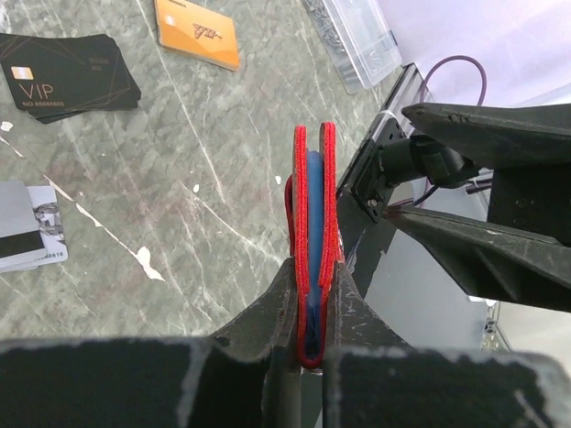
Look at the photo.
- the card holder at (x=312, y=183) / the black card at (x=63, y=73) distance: 28 centimeters.
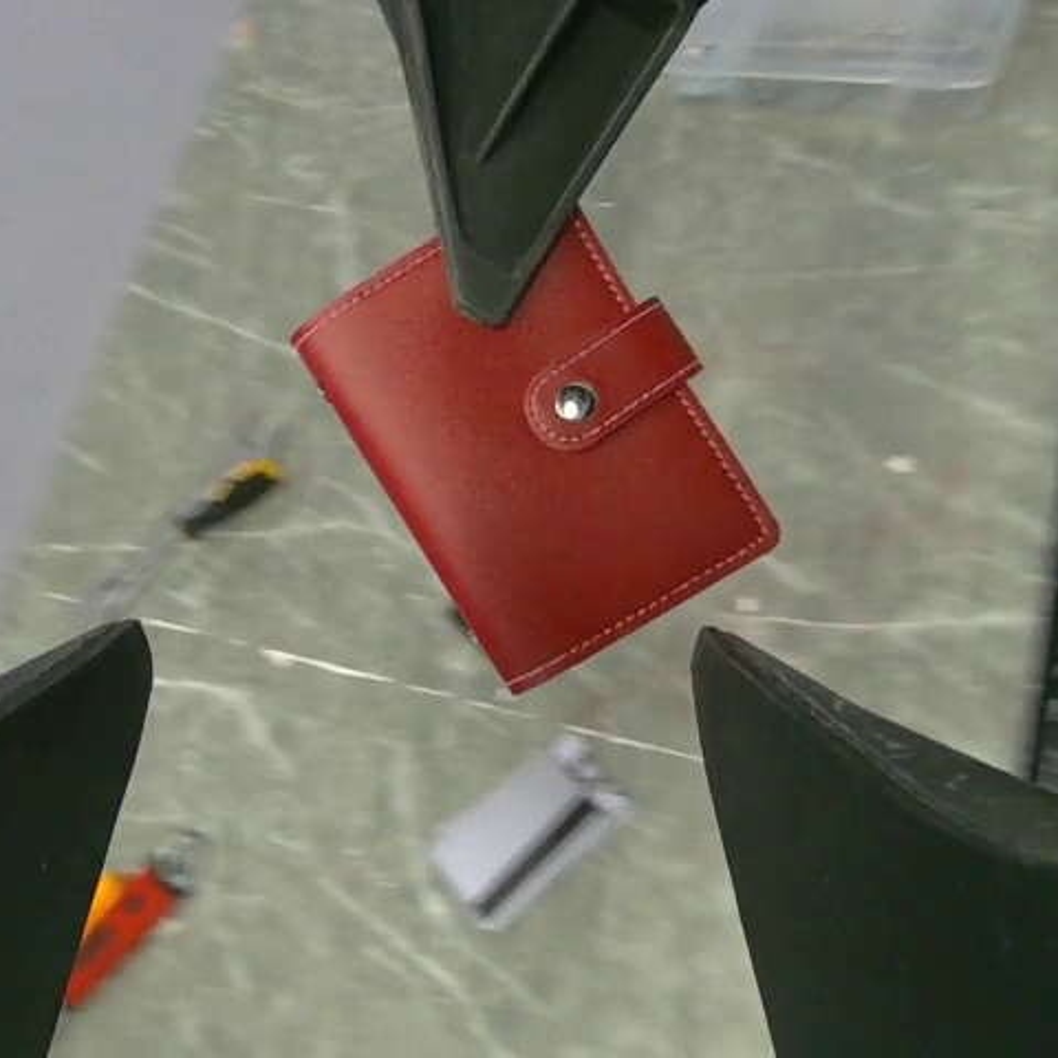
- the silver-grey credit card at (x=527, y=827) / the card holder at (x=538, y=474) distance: 33 centimeters.
